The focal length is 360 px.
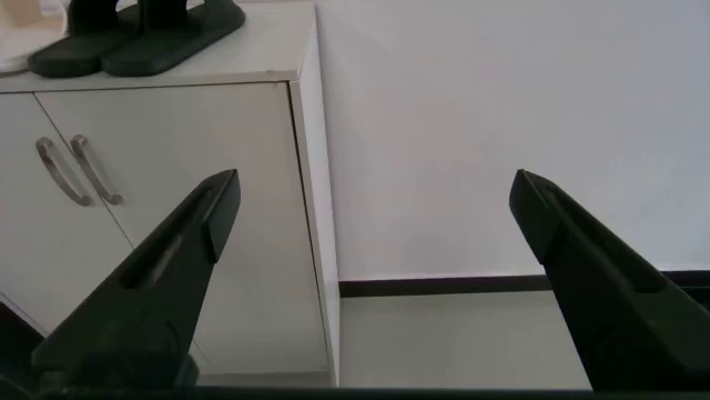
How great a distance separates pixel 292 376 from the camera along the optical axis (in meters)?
0.781

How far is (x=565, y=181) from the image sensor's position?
0.716 meters

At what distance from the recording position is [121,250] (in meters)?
0.494

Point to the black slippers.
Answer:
[140,32]
